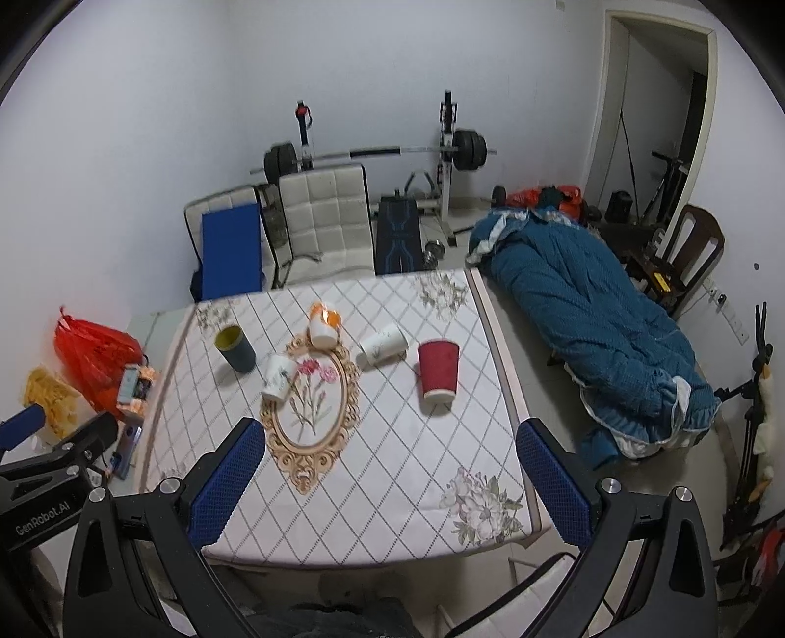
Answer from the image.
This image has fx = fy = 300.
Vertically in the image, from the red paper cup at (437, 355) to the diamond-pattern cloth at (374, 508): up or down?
down

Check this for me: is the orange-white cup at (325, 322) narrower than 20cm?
Yep

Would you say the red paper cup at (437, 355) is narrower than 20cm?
Yep

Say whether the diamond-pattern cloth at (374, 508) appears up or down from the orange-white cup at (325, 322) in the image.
down

